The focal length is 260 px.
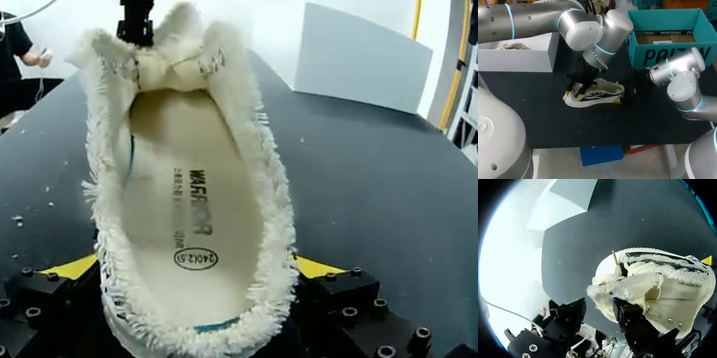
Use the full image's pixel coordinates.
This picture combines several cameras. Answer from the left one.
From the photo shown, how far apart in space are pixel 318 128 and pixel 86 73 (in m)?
0.240

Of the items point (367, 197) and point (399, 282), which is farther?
point (367, 197)

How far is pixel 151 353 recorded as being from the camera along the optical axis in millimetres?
62

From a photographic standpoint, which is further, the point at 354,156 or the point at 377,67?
the point at 377,67

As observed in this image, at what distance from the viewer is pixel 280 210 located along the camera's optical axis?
94 millimetres

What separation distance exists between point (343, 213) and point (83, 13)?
1.609m

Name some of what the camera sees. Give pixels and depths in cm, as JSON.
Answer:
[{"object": "insole", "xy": [175, 210], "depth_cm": 11.8}, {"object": "tongue", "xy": [159, 64], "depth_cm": 16.5}]

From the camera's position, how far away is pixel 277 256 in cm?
8.6

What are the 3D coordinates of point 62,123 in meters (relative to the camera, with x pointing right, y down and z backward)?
(-0.182, -0.058, -0.215)

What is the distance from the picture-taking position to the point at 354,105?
0.370 metres

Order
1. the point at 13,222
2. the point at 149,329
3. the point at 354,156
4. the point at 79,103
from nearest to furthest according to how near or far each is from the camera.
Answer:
1. the point at 149,329
2. the point at 13,222
3. the point at 354,156
4. the point at 79,103

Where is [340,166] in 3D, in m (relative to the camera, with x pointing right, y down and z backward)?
(0.092, -0.011, -0.217)

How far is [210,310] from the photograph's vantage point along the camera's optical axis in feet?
0.275

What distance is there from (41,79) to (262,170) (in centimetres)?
141.4

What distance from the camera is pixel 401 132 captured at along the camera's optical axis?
31.6cm

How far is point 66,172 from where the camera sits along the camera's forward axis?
157 millimetres

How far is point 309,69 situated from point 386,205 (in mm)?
256

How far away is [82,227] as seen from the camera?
0.124 meters
